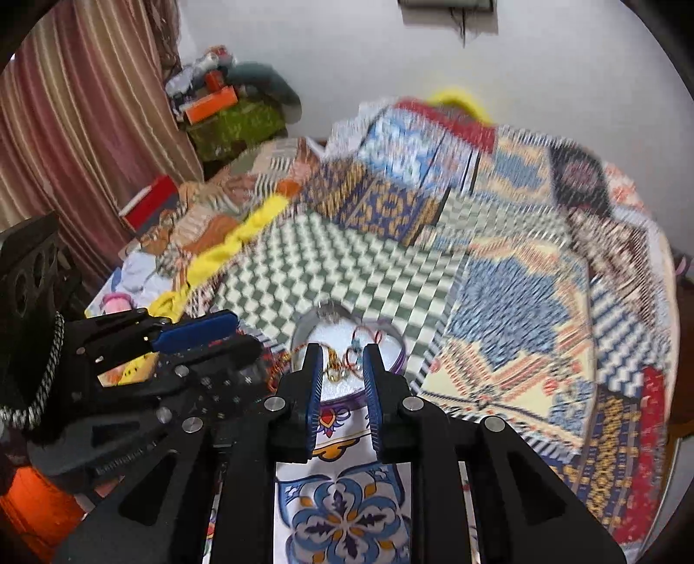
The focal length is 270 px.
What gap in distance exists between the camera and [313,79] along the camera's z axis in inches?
45.52

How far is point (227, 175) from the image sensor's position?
0.962 metres

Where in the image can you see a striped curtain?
(87, 129)

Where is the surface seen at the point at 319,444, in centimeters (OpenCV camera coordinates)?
(-1.5, 12.7, 19.0)

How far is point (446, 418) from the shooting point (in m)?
0.071

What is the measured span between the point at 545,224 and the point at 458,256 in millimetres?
163

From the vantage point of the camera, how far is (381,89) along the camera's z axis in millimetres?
1060

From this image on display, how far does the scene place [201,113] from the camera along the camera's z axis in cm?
104.5

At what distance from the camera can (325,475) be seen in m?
0.156

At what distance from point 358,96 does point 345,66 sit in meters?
0.191

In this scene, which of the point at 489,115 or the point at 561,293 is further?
the point at 489,115

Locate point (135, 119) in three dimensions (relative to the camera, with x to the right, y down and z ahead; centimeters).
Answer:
(-124.0, -102.5, 104.4)

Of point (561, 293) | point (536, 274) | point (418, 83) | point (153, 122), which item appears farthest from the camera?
point (153, 122)

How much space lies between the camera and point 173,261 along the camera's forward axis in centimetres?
64.3

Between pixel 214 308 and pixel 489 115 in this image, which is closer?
pixel 214 308

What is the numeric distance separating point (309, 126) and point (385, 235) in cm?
144.9

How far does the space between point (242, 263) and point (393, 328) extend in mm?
216

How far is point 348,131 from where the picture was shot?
1.569 feet
